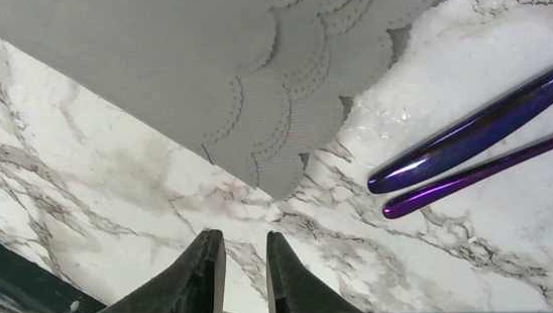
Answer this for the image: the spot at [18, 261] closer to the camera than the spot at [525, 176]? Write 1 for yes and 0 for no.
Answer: 0
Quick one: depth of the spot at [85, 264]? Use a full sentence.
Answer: The spot at [85, 264] has a depth from the camera of 30.2 cm.
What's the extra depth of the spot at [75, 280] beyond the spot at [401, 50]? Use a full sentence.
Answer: Depth-wise, the spot at [75, 280] exceeds the spot at [401, 50] by 11.3 cm.
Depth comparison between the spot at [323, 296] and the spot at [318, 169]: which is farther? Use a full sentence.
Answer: Comparing how far the spot at [323, 296] and the spot at [318, 169] are from the camera, the farther is the spot at [318, 169].
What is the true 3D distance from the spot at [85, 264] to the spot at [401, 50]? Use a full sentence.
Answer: Going straight from the spot at [85, 264] to the spot at [401, 50] covers 25.0 cm.
